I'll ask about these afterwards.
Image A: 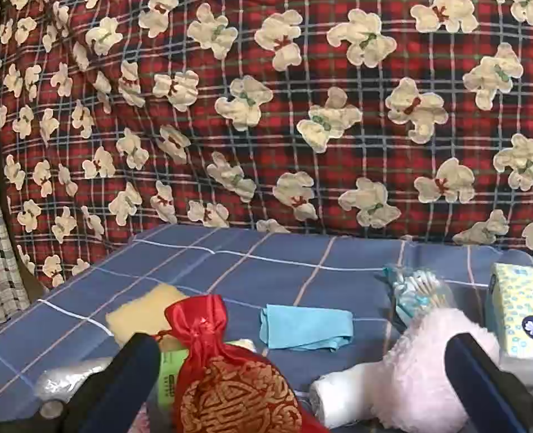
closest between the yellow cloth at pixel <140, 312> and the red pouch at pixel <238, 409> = red pouch
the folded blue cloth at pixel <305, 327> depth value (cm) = 26
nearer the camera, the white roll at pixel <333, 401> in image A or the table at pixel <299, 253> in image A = white roll
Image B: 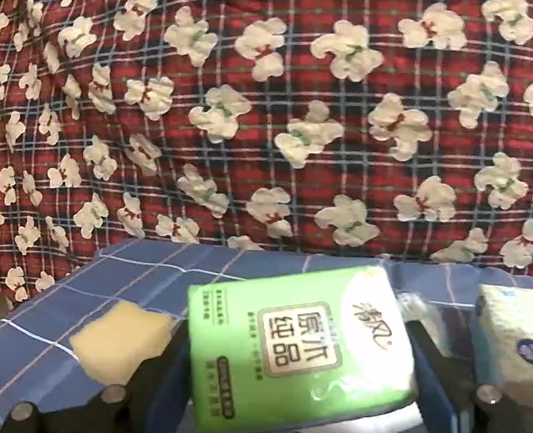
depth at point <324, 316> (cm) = 10
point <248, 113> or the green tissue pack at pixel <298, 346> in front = green tissue pack at pixel <298, 346>
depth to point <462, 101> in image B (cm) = 32
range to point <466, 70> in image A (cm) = 31
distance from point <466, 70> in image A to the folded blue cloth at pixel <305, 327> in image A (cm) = 32
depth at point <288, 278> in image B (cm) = 11
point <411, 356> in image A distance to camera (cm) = 15
